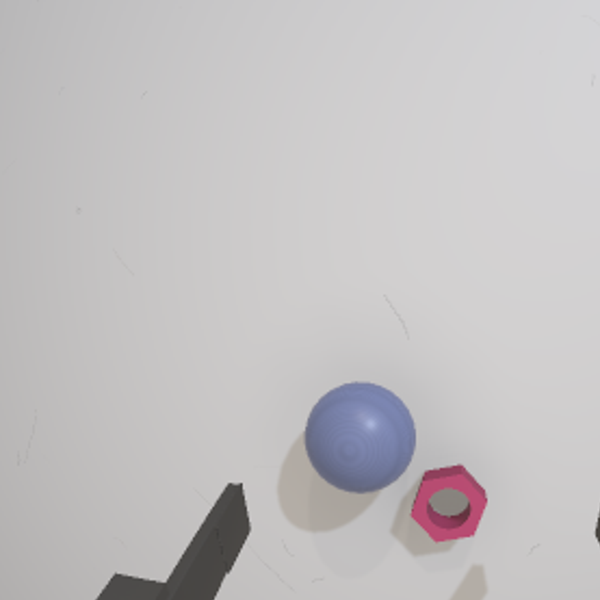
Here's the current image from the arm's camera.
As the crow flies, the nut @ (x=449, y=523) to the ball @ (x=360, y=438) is 6 cm.
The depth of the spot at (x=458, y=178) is 18 cm.
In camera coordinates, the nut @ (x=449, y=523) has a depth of 17 cm.
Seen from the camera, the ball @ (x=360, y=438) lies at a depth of 15 cm.
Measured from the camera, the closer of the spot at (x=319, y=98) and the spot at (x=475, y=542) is the spot at (x=475, y=542).
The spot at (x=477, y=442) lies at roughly 17 cm from the camera.
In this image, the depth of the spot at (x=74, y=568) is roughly 23 cm.
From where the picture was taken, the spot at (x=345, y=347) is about 19 cm away.
